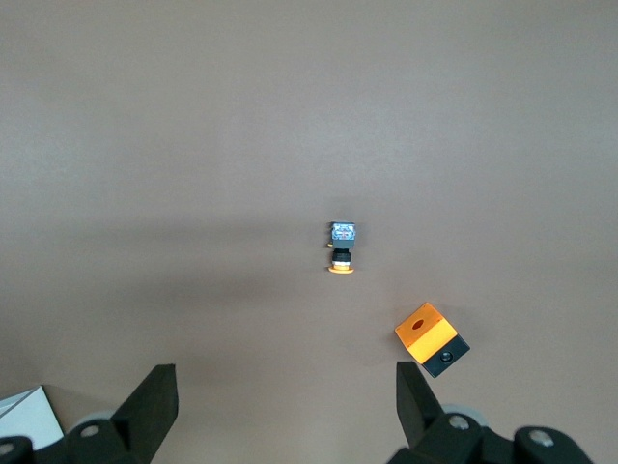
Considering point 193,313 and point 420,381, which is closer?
point 420,381

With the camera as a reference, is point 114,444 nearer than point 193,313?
Yes

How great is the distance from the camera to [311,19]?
542mm

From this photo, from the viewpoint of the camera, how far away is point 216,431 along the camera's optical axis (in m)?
0.63

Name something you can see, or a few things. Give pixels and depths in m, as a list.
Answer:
- orange cube [432,337]: 0.543 m
- button [340,248]: 0.580 m

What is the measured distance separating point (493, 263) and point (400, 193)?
194 millimetres

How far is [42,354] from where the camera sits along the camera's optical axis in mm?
602

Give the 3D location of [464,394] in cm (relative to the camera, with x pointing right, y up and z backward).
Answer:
(26.4, -27.7, -63.7)

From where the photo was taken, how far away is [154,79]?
1.798 ft

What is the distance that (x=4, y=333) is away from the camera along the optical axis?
1.954ft

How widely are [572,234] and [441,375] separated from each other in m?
0.32

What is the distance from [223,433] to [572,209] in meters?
0.69

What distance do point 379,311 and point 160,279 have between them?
356 mm

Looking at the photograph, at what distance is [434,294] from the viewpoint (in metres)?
0.61

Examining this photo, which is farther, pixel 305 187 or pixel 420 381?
pixel 305 187

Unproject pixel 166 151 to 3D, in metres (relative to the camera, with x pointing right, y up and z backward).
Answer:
(-0.219, 0.124, -0.564)

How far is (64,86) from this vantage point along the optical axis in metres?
0.55

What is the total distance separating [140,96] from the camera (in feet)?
1.81
